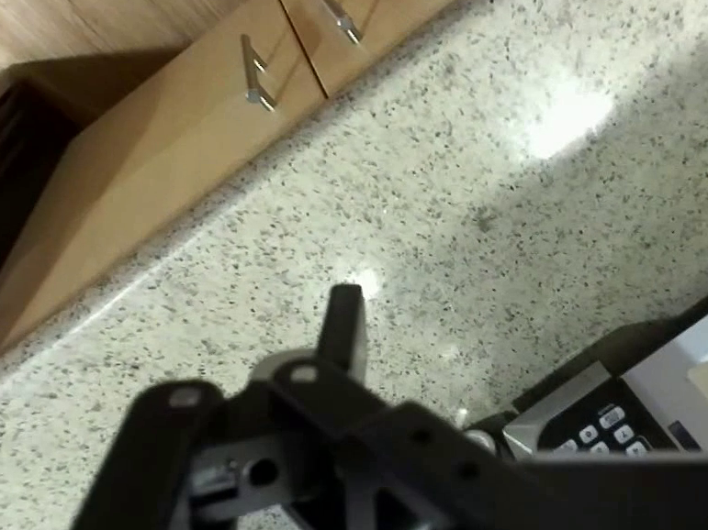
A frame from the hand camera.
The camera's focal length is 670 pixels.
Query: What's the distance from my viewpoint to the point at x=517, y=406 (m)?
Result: 0.513 metres or so.
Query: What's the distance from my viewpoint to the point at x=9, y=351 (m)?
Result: 0.430 metres or so.
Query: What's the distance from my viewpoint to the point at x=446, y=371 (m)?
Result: 0.482 metres or so.
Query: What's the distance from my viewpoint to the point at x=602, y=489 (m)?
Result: 0.089 metres or so.
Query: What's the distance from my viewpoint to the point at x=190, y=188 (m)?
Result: 0.554 metres or so.
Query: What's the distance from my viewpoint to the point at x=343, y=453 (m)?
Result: 0.095 metres or so.
